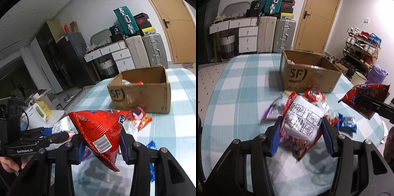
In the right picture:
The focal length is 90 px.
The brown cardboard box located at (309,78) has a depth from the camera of 293 millimetres.
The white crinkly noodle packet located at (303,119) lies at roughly 107 millimetres from the camera.
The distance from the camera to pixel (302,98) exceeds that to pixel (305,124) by 21 millimetres.
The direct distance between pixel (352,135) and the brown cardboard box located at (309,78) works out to 236 millimetres.
